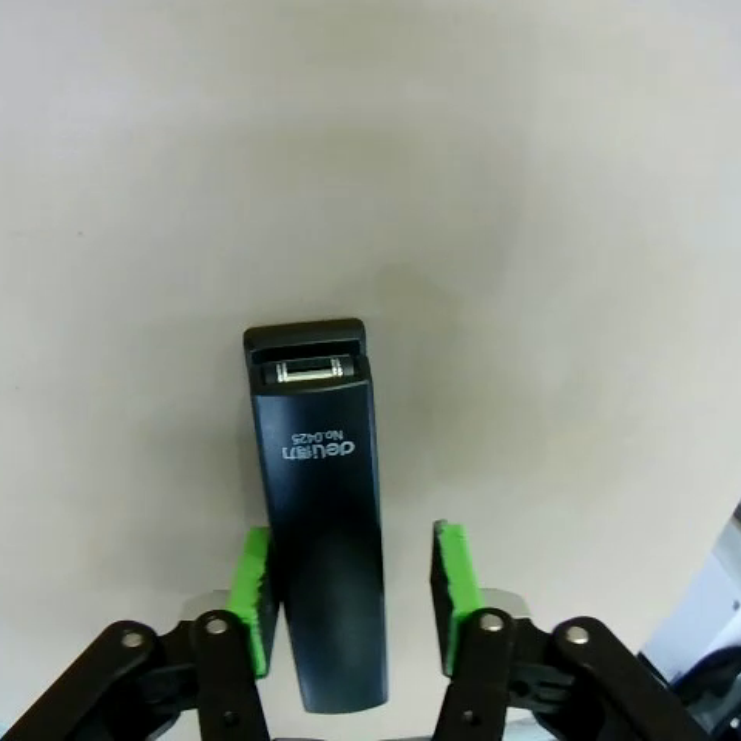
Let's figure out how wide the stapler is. About 2.7 cm
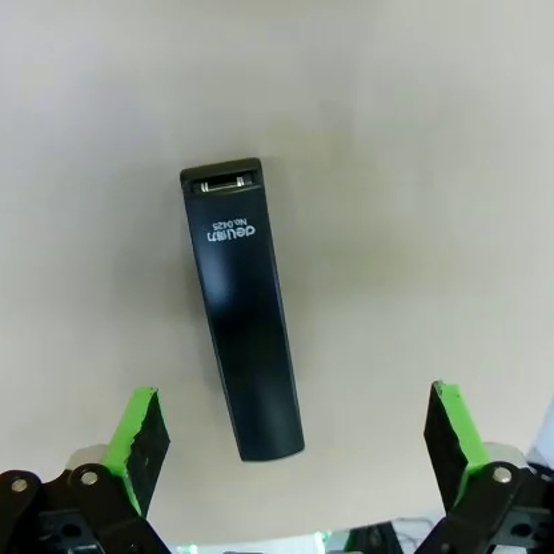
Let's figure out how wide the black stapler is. About 2.7 cm
